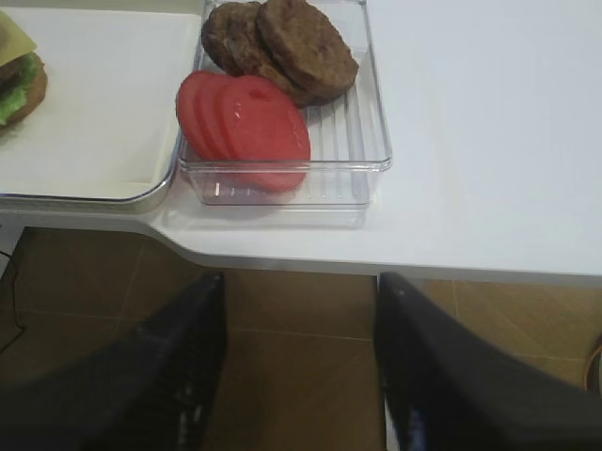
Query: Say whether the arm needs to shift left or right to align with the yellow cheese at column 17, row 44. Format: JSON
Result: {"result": "left"}
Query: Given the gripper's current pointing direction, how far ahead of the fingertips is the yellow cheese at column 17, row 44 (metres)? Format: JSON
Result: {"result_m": 0.251}
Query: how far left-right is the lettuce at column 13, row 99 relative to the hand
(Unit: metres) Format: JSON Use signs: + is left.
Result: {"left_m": 0.211}
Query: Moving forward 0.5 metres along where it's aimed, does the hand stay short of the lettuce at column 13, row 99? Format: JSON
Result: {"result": false}
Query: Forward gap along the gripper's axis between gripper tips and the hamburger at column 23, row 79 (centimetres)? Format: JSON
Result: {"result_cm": 26.0}
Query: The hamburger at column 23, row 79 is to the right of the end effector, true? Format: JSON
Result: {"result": false}
